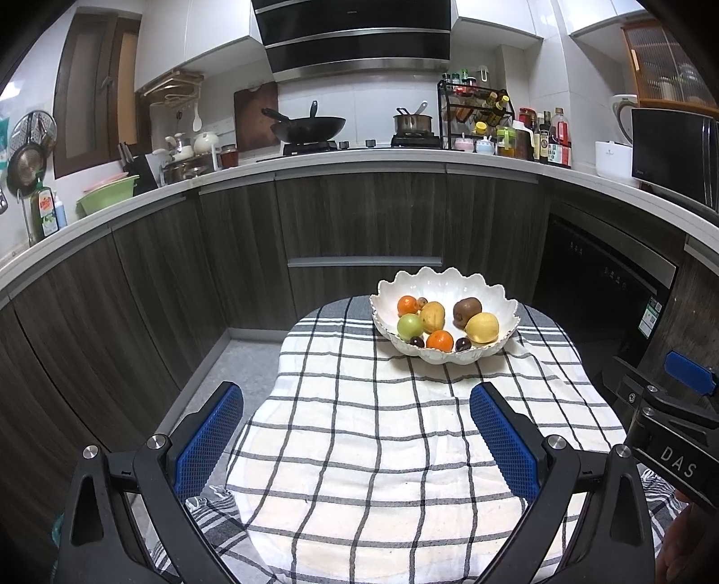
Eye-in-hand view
estimated depth of the yellow-brown fruit at (432, 316) (cm): 50.3
nearest pick (the green apple at (410, 326), the white bowl at (485, 294)): green apple
camera-nearest of pixel (338, 120) and the yellow lemon at (482, 327): yellow lemon at (482, 327)
pixel (233, 112) depth value (cm): 117.1
measured depth of the black wok at (310, 128) (cm): 91.9
depth excess of pixel (531, 272) over pixel (475, 512) (cm): 71.3
3D dist the green apple at (410, 326) to the checked cloth at (360, 427) (cm): 19.7
